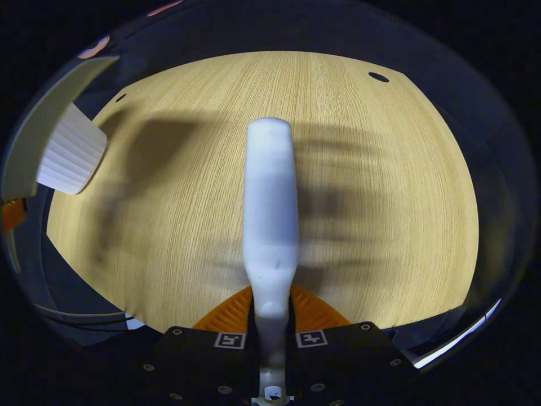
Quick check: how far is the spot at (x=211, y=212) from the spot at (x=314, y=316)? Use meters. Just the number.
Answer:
0.134
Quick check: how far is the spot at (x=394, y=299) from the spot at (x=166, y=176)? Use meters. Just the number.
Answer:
0.297
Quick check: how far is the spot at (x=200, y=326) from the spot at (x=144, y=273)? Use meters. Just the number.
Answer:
0.133
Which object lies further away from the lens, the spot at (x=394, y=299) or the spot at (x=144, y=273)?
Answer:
spot at (x=144, y=273)
